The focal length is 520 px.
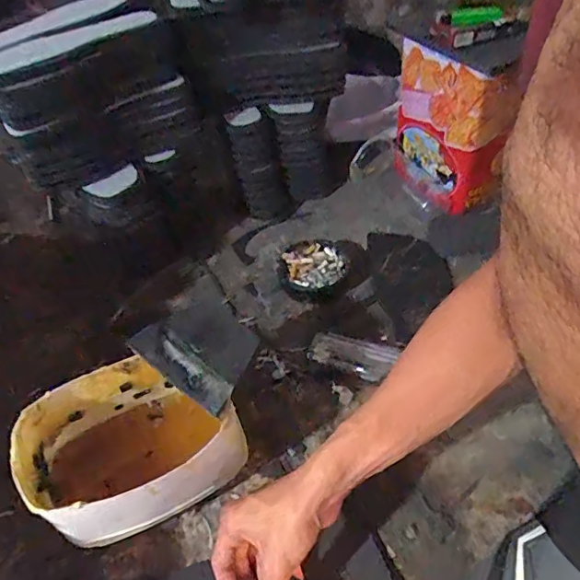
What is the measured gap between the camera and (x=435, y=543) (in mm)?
490

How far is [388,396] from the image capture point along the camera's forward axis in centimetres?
42.4

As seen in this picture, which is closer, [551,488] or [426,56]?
[551,488]

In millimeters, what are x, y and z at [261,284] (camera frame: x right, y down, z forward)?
(-40, -7, 739)

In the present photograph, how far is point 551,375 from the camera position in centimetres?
24.1

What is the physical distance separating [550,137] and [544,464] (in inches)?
18.46

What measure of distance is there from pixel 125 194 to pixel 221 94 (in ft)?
0.677

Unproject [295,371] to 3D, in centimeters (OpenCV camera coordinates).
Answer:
(0.6, 9.8, 62.9)

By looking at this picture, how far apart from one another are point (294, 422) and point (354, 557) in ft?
0.533

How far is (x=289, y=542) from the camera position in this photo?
403 mm

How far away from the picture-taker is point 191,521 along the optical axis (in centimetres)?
52.3

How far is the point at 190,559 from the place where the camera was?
0.502m

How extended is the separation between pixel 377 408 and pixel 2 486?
0.410m

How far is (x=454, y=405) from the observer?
418 mm

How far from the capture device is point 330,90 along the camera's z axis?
920mm

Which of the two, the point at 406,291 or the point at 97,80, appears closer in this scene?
the point at 97,80

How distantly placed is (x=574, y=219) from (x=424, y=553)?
0.425 metres

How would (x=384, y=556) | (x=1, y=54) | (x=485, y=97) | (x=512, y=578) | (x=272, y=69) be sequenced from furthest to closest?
(x=272, y=69), (x=485, y=97), (x=1, y=54), (x=384, y=556), (x=512, y=578)

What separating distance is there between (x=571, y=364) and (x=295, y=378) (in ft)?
1.385

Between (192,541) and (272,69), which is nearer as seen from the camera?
(192,541)

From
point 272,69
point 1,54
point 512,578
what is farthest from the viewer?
point 272,69

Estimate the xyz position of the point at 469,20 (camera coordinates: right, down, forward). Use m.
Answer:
(0.231, -0.347, 0.670)

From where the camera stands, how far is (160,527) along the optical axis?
1.690 feet
